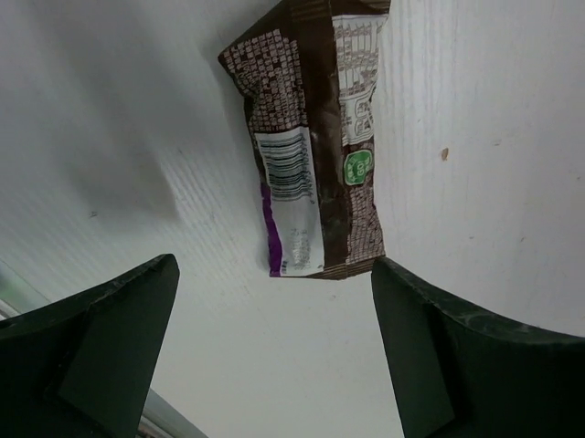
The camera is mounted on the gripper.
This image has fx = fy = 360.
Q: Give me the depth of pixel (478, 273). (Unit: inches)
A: Approximately 9.6 in.
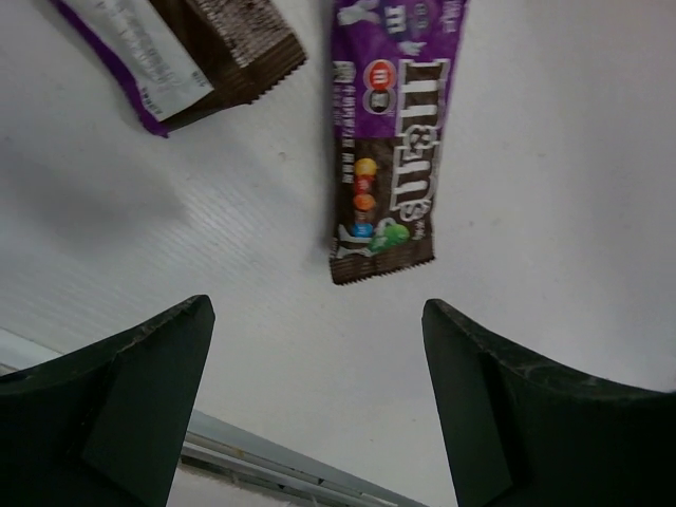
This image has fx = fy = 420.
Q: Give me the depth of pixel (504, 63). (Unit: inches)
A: Approximately 7.7 in.
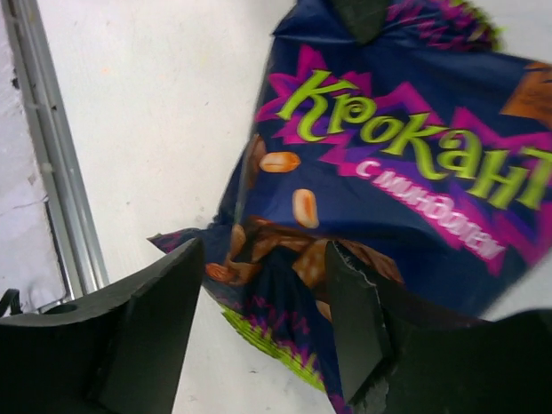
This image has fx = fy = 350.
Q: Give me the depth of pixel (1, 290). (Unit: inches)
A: Approximately 13.0 in.
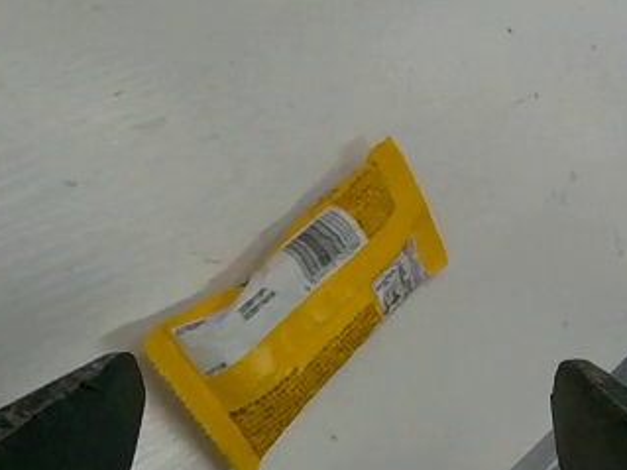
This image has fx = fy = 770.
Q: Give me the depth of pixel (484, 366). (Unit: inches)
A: Approximately 14.2 in.
